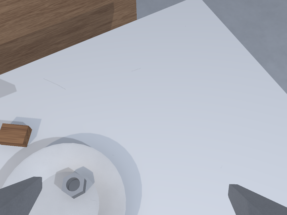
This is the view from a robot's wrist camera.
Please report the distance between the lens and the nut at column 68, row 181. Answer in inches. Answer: Around 13.2 in
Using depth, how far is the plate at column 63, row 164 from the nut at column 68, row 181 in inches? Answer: Around 1.0 in
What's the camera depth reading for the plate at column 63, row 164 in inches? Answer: Around 13.7 in
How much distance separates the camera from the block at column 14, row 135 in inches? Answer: Around 14.2 in
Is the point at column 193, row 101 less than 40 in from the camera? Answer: Yes
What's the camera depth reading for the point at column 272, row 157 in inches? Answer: Around 14.2 in
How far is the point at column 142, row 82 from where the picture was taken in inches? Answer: Around 16.3 in
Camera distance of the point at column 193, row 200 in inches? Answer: Around 13.2 in
